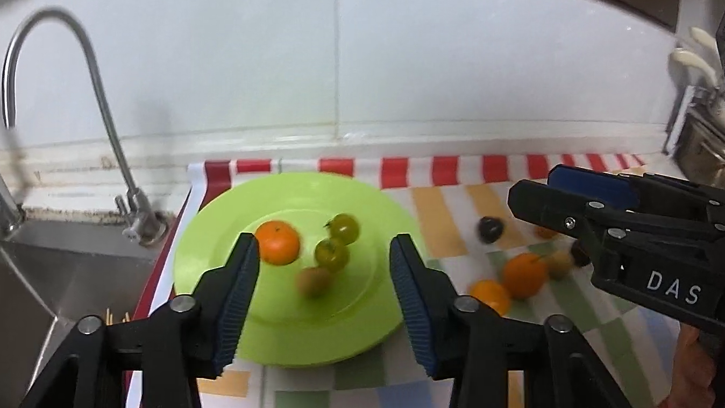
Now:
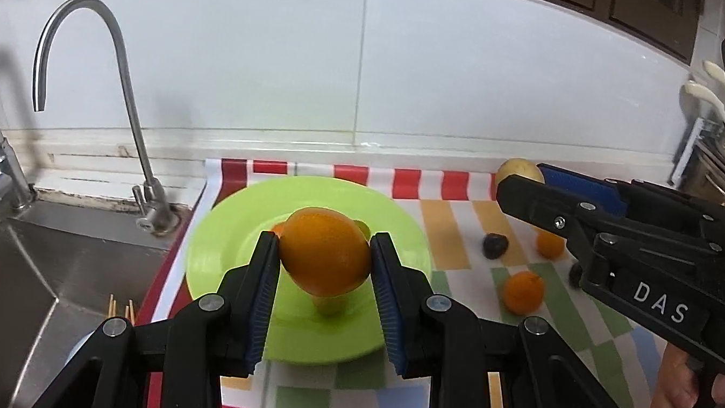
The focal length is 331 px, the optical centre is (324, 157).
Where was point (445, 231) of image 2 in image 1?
[437, 218]
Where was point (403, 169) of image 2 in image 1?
[390, 158]
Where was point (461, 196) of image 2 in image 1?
[452, 180]
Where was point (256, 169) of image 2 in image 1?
[240, 169]
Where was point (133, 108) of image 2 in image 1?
[108, 116]
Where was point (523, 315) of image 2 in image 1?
[524, 300]
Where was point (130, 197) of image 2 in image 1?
[115, 208]
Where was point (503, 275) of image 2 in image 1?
[502, 259]
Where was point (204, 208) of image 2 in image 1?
[189, 214]
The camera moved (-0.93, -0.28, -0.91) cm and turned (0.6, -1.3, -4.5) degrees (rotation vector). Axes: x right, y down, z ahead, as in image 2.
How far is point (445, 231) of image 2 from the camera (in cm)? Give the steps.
Same point in image 1: (437, 218)
Lens distortion: too large to triangulate
Depth by eye ≈ 33.4 cm
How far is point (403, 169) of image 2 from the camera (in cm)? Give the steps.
Same point in image 1: (390, 158)
Lens distortion: small
Without the rotation = (390, 158) rotated by (-0.6, 1.3, 4.5) degrees = (397, 167)
Parallax in x = 397 - 403 = -6 px, too small to triangulate
Depth by eye ≈ 39.2 cm
